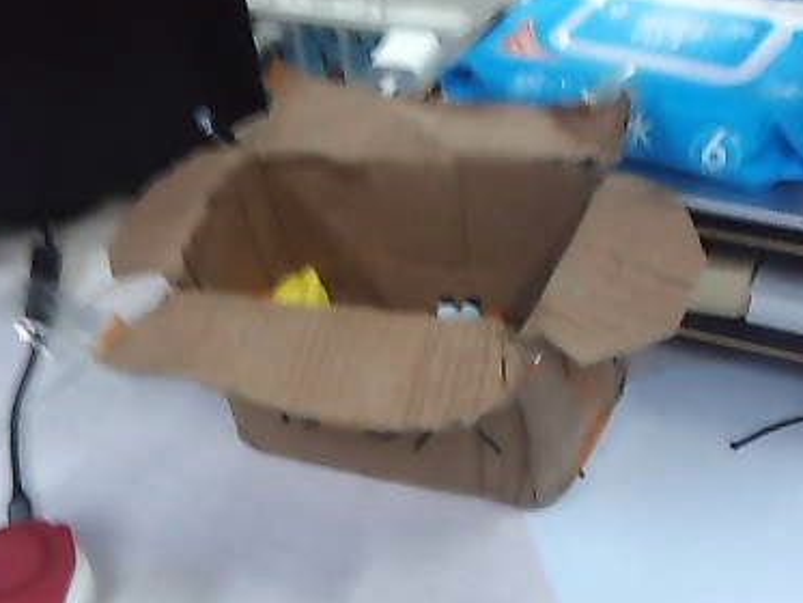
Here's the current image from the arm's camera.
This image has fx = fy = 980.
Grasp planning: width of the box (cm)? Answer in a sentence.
The true width of the box is 20.2cm.
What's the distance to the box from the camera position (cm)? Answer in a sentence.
The camera sees the box at a depth of 52.2cm.
